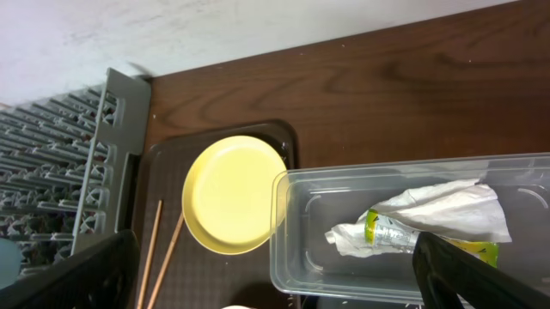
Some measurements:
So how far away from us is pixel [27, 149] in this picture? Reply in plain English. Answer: The range from the camera to pixel [27, 149] is 60.3 centimetres.
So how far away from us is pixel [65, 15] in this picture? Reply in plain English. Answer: The range from the camera to pixel [65, 15] is 44.1 centimetres.
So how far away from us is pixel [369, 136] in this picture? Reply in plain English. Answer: The range from the camera to pixel [369, 136] is 41.3 centimetres.
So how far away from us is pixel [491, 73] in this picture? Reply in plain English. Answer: The range from the camera to pixel [491, 73] is 38.1 centimetres.
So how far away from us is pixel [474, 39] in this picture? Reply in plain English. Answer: The range from the camera to pixel [474, 39] is 40.3 centimetres.
